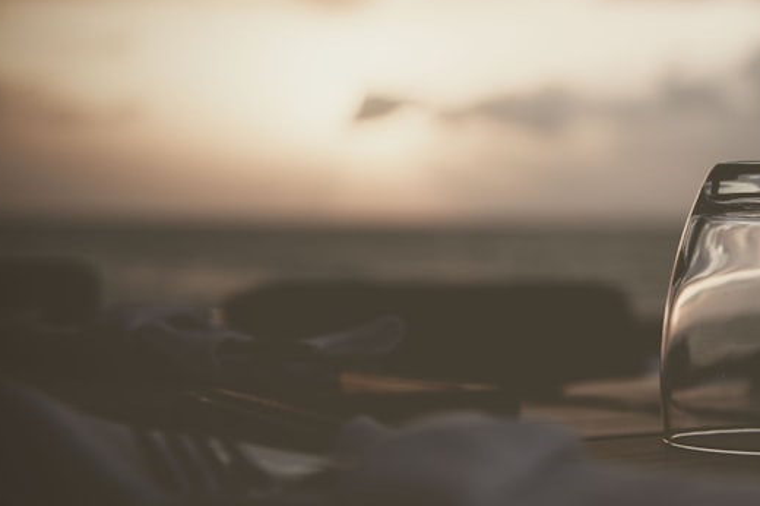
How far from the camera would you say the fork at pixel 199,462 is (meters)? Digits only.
0.723

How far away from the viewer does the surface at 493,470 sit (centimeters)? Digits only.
61.7

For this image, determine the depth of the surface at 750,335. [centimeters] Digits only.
86.6

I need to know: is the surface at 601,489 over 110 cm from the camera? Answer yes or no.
no

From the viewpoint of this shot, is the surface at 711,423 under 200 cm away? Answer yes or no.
yes

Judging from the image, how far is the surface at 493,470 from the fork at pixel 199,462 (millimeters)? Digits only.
149

